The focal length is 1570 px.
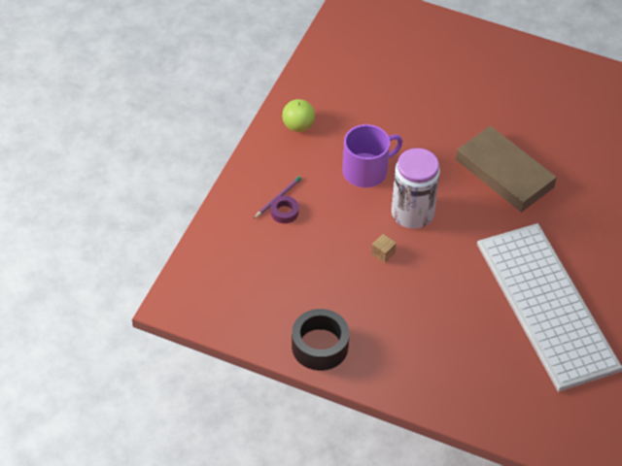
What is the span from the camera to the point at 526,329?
2.916 meters

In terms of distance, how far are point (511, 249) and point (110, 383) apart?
106.7cm

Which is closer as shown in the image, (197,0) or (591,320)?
(591,320)

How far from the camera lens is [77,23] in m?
4.297

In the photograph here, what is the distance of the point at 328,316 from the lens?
2.882 m

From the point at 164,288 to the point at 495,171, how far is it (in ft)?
2.292

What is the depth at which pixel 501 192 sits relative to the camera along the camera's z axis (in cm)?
311.7

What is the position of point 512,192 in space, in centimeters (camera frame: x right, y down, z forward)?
(39.7, -7.9, 308.8)

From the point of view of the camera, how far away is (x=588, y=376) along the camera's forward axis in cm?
285.3

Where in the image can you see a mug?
(367, 155)

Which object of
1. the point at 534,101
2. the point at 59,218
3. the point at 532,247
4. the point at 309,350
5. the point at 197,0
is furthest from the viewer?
the point at 197,0

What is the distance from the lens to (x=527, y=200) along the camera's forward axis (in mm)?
3082

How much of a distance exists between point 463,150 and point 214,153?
1.031 m

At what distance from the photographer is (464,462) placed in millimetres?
3485

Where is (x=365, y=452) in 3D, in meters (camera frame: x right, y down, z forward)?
(0.122, 0.490, 3.495)

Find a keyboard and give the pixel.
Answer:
(549, 308)

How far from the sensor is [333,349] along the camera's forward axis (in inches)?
111.69

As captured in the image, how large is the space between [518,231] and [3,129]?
158.6cm
